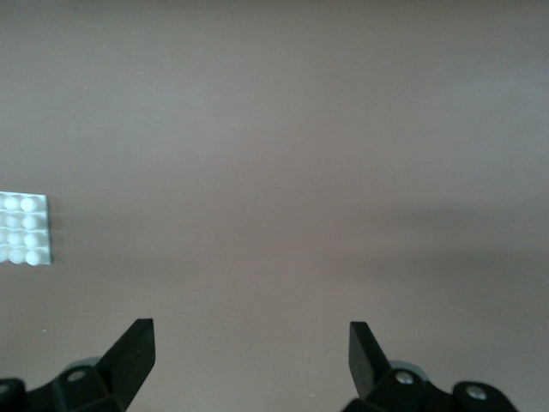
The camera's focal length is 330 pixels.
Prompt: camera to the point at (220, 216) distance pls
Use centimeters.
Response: 55.0 centimetres

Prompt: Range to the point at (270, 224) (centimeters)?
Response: 54.3 centimetres

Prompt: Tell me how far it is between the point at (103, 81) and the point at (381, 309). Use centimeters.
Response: 58.7 centimetres

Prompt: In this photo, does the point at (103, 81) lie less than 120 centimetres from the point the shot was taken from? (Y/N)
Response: Y

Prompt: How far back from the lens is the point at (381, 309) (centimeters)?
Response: 54.8 centimetres

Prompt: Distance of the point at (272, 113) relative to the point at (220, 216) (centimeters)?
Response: 18.5 centimetres

